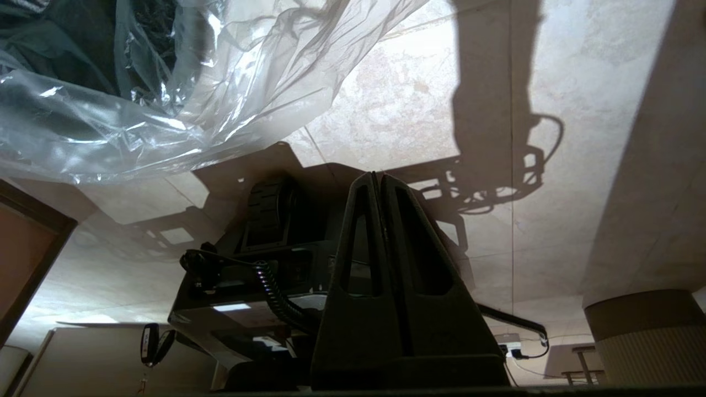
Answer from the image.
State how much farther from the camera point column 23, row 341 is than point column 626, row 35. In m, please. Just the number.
1.130
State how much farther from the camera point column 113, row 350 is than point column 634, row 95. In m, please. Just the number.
0.787
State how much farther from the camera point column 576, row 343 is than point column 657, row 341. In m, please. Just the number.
0.466
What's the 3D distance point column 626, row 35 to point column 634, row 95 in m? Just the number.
0.109
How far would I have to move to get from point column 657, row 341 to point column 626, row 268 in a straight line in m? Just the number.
0.231
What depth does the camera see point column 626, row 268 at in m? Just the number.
0.915
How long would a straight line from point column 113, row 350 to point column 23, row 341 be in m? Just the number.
0.648
